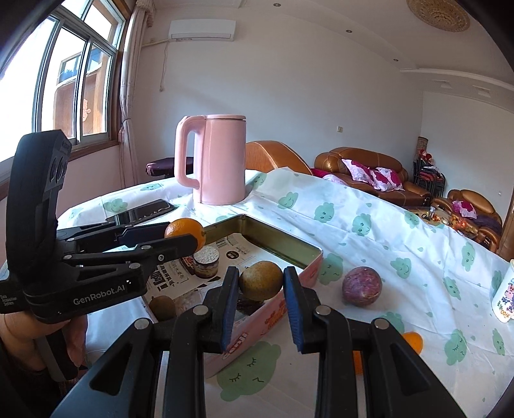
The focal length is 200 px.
[request] If a ripple spread out evenly in all directions from the camera, which object would it pass second, the brownish-green fruit at (261, 280) or the pink electric kettle?
[reply] The pink electric kettle.
[request] Moving at the same steady speed straight from the camera, which could the gripper reach first, the pink electric kettle or the smaller orange at (184, 225)?
[reply] The smaller orange.
